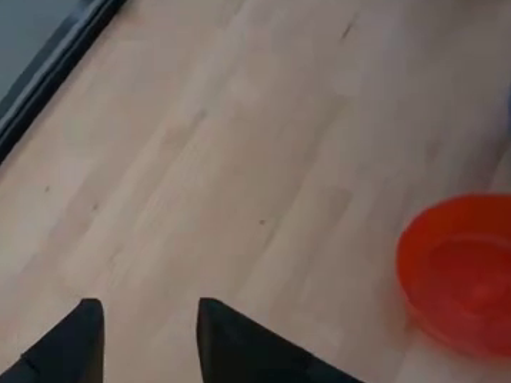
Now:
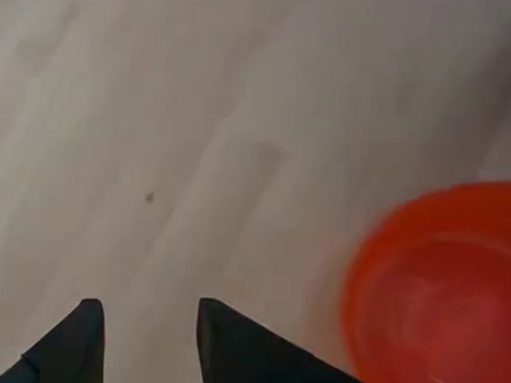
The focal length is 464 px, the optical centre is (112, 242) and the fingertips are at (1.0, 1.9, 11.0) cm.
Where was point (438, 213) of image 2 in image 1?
[454, 219]
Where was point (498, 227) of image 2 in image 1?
[498, 229]
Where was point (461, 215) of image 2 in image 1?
[470, 220]
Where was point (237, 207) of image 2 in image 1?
[322, 227]
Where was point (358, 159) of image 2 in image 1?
[401, 195]
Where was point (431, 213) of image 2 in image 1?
[449, 219]
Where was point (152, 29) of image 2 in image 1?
[259, 120]
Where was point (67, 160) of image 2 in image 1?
[203, 201]
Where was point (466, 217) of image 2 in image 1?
[474, 222]
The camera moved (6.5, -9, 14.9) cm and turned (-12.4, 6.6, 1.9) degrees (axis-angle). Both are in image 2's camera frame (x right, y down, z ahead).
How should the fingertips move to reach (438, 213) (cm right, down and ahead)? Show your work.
Same point in image 1: (454, 219)
Lens distortion: small
Without the rotation = (454, 219) rotated by (12.4, -6.6, -1.9) degrees = (385, 111)
Disparity in y = 111 - 213 = -102 px
Pixels from centre = 111 - 242 = -131 px
Depth = (focal length × move down - pixels from centre × move ahead) / disparity = (464 × (-9) - (-131) × 14.9) / (-102) = (-4176 - (-1951.9)) / (-102) = -2224.1 / (-102) = 21.8 cm
Right of the camera ≈ 15.5 cm
Down from the camera ≈ -1.4 cm
From the fingertips = (right, down, depth) - fingertips = (15.5, -1.4, 21.8) - (1.0, 1.9, 11.0) = (14.5, -3.3, 10.8) cm
Between the fingers? no
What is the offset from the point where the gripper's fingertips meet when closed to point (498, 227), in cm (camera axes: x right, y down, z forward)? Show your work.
Same point in image 1: (498, 229)
Lens distortion: small
Without the rotation = (498, 229) rotated by (12.4, -6.6, -1.9) degrees = (423, 120)
Disparity in y = 120 - 227 = -107 px
Pixels from centre = 120 - 242 = -122 px
Depth = (focal length × move down - pixels from centre × move ahead) / disparity = (464 × (-9) - (-122) × 14.9) / (-107) = (-4176 - (-1817.8)) / (-107) = -2358.2 / (-107) = 22.0 cm
Right of the camera ≈ 18.6 cm
Down from the camera ≈ -0.7 cm
From the fingertips = (right, down, depth) - fingertips = (18.6, -0.7, 22.0) - (1.0, 1.9, 11.0) = (17.6, -2.6, 11.0) cm
Between the fingers? no
